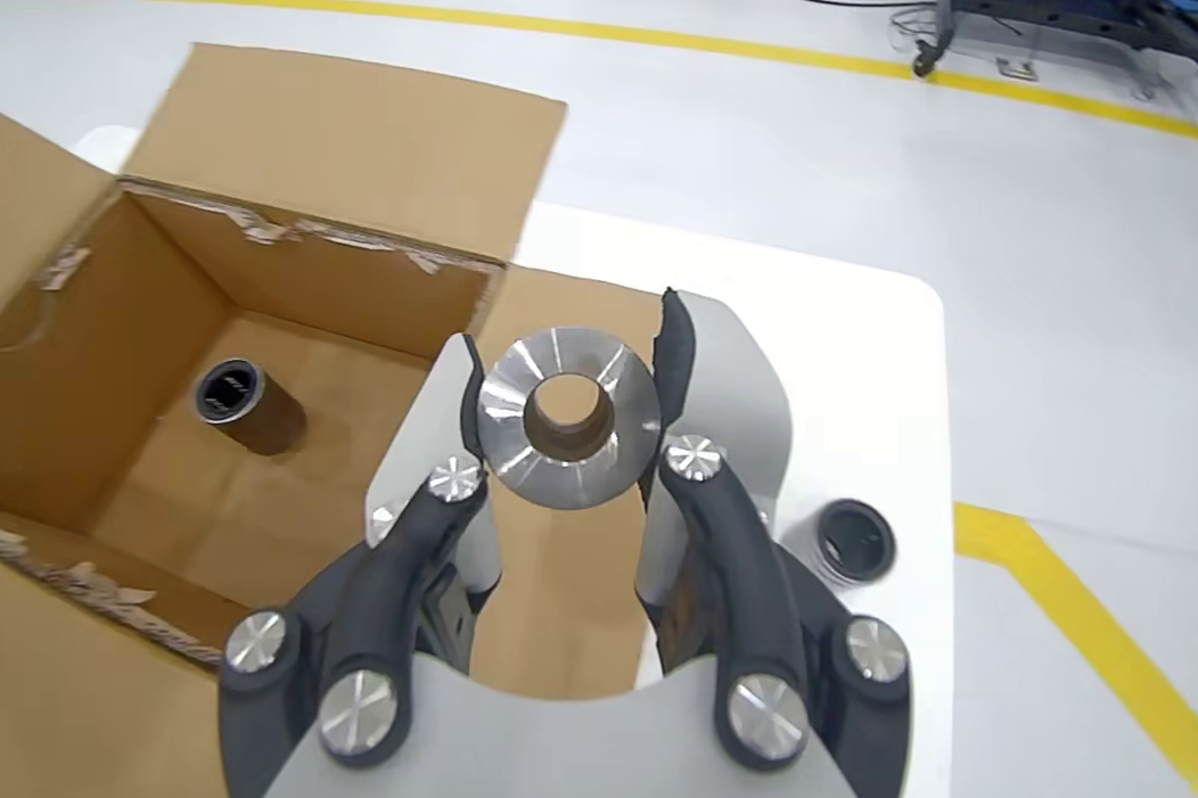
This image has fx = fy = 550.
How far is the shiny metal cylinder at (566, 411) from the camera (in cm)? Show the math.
Real size ≈ 3.6 cm
Edges: (553, 328), (583, 509)
Size in pixels = √((583 - 553)² + (509 - 328)²) = 183 px
Depth = focal length · real size / size in pixels = 550 · 3.6 / 183 = 10.8 cm
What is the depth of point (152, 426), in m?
0.435
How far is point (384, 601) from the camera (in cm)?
7.1
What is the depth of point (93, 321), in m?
0.370
